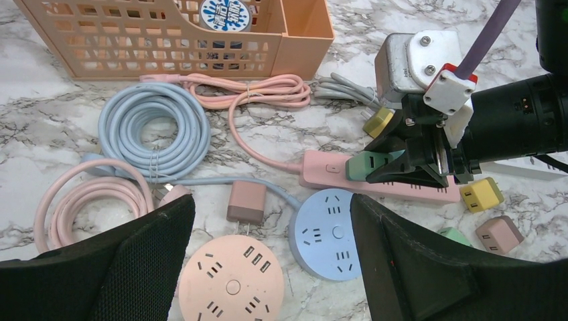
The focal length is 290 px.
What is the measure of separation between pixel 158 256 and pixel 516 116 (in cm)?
23.7

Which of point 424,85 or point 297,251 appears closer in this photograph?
point 424,85

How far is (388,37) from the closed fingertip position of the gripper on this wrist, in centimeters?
12.2

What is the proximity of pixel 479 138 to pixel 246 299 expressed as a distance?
257mm

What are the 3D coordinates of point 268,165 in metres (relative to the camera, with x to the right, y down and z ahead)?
(-0.024, 0.002, 0.382)

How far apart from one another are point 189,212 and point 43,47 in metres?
0.384

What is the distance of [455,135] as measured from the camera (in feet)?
0.620

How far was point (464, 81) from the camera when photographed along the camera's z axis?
0.138 m

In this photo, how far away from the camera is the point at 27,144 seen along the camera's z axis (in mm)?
323

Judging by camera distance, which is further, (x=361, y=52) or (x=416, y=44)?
(x=361, y=52)

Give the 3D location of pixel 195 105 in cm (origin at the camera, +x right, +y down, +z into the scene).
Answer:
(-10.5, -6.7, 33.2)

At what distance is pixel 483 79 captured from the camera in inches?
21.15

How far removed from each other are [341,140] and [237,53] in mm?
185

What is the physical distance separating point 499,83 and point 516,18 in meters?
0.209

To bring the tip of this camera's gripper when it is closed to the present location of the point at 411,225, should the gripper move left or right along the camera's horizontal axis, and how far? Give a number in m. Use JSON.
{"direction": "right", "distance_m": 0.051}

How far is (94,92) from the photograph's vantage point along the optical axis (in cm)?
35.9

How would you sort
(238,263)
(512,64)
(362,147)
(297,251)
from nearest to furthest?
(238,263) → (297,251) → (362,147) → (512,64)

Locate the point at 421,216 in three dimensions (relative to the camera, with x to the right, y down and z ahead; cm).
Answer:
(19.2, 7.4, 41.1)

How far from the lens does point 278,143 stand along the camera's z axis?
395mm

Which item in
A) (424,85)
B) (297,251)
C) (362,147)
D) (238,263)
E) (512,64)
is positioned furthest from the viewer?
(512,64)

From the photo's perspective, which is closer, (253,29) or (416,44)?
(416,44)

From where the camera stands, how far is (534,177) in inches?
18.87

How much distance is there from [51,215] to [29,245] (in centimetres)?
3.4

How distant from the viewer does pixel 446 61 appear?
167 mm

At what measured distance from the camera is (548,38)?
0.548 ft

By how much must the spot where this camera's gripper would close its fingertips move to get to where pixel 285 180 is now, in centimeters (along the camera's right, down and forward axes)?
(0.5, 0.3, 23.1)

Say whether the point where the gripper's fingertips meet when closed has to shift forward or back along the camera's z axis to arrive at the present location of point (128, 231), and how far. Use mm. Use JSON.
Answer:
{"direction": "back", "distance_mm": 56}
